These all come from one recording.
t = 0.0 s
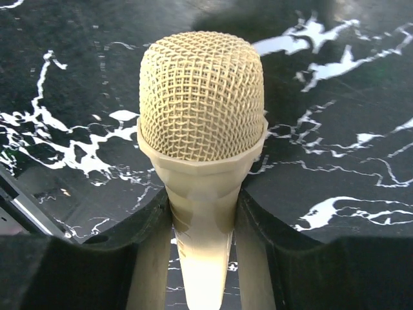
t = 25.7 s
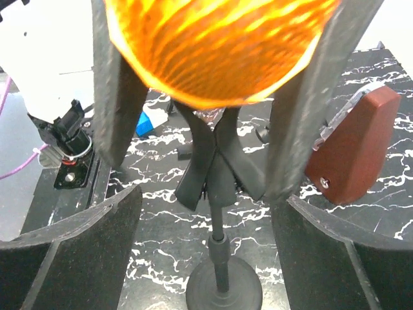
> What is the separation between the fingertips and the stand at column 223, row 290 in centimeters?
28.6 centimetres
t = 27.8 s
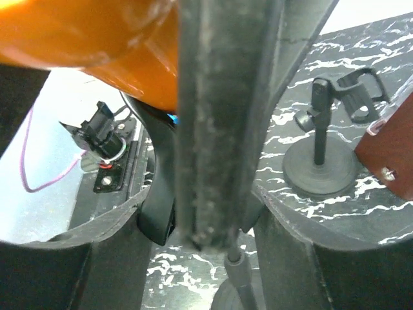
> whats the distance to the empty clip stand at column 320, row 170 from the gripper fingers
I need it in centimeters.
30.9 centimetres
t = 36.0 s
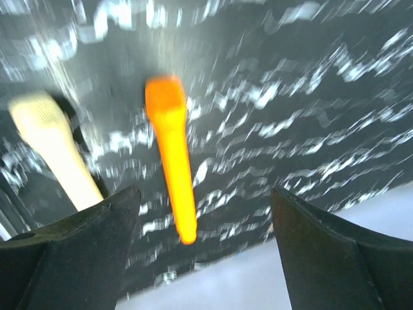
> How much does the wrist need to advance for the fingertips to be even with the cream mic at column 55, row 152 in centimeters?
9.8 centimetres
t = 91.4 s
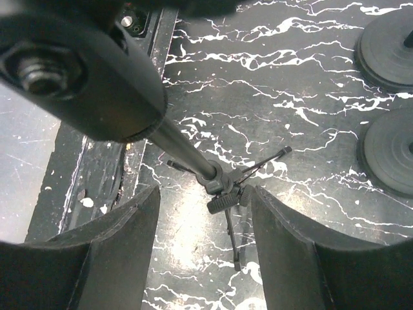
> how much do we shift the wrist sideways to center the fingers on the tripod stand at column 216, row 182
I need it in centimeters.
Right 0.8 centimetres
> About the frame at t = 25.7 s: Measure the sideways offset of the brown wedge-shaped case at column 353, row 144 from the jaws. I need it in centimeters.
Right 20.9 centimetres
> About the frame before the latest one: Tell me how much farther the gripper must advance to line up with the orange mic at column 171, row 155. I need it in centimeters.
12.1 centimetres
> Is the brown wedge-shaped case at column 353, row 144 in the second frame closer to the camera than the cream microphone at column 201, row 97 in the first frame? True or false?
False
